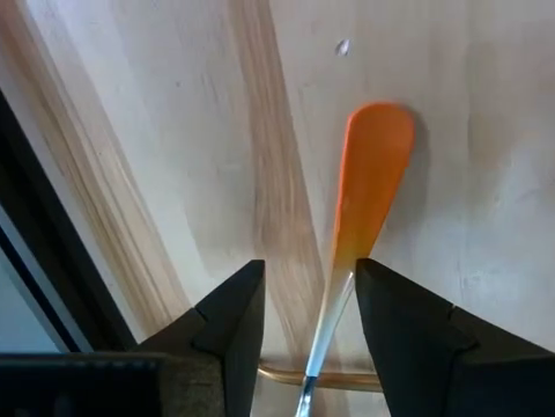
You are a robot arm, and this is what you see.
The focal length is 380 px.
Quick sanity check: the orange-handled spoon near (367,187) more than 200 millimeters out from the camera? no
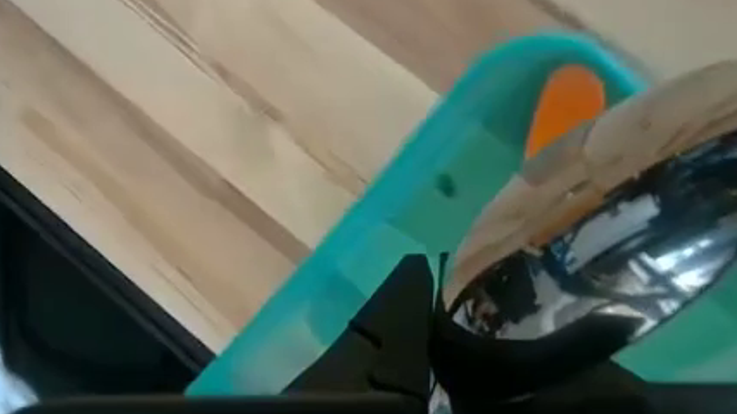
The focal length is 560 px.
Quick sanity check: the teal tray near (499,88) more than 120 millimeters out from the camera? yes
